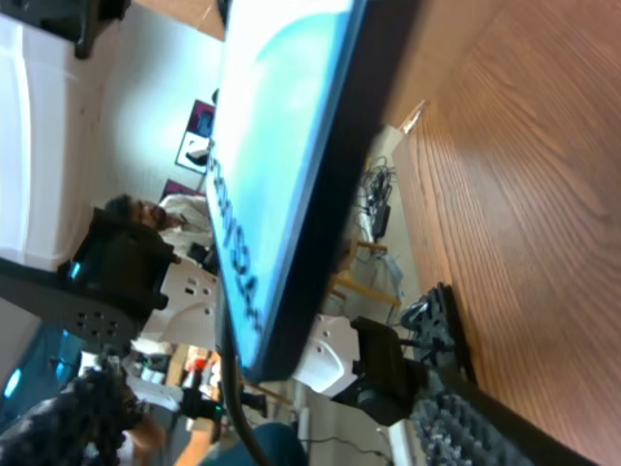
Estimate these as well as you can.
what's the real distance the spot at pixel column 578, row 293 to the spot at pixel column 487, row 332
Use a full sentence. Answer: The real-world distance between the spot at pixel column 578, row 293 and the spot at pixel column 487, row 332 is approximately 112 mm.
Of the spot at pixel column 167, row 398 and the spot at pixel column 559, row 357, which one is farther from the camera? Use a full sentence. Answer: When the spot at pixel column 559, row 357 and the spot at pixel column 167, row 398 are compared by camera distance, the farther is the spot at pixel column 167, row 398.
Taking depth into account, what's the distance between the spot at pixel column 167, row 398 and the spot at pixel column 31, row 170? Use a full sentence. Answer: The vector from the spot at pixel column 167, row 398 to the spot at pixel column 31, row 170 has a length of 1491 mm.
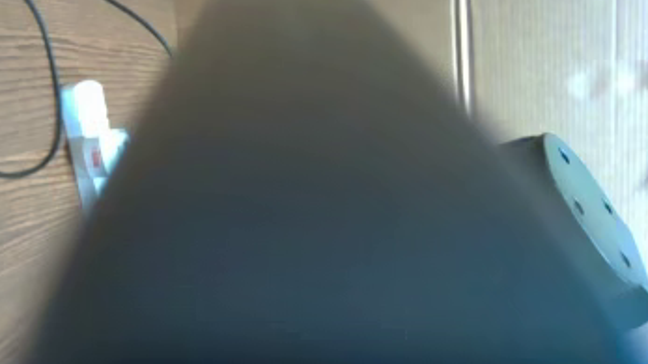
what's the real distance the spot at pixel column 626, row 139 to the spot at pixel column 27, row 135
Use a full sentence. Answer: The real-world distance between the spot at pixel column 626, row 139 and the spot at pixel column 27, row 135 is approximately 802 mm.
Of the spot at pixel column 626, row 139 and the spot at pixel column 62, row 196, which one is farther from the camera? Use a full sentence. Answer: When the spot at pixel column 62, row 196 and the spot at pixel column 626, row 139 are compared by camera distance, the farther is the spot at pixel column 626, row 139.
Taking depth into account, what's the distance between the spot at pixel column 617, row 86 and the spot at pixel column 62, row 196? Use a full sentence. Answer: The vector from the spot at pixel column 617, row 86 to the spot at pixel column 62, row 196 has a length of 761 mm.
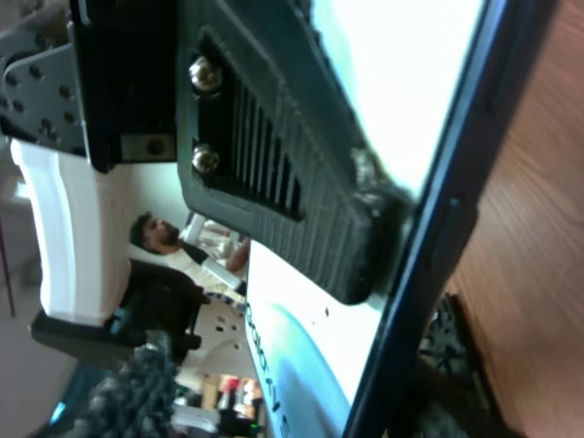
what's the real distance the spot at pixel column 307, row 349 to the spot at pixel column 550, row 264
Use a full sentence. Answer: The real-world distance between the spot at pixel column 307, row 349 and the spot at pixel column 550, row 264 is approximately 456 mm.
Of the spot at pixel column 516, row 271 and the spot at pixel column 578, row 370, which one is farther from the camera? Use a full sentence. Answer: When the spot at pixel column 578, row 370 and the spot at pixel column 516, row 271 are compared by camera distance, the farther is the spot at pixel column 516, row 271.
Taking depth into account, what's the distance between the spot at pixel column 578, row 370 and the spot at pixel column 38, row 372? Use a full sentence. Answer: The vector from the spot at pixel column 578, row 370 to the spot at pixel column 38, row 372 has a length of 4556 mm.
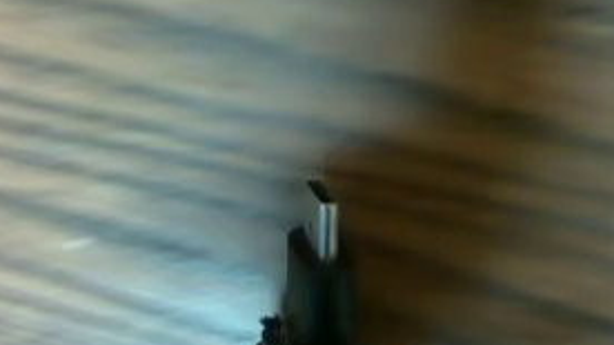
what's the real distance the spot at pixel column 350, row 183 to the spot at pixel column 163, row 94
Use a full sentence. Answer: The real-world distance between the spot at pixel column 350, row 183 and the spot at pixel column 163, row 94 is approximately 26 mm.
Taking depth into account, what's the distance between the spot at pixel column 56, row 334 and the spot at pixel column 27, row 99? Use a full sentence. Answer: The vector from the spot at pixel column 56, row 334 to the spot at pixel column 27, row 99 has a length of 36 mm.
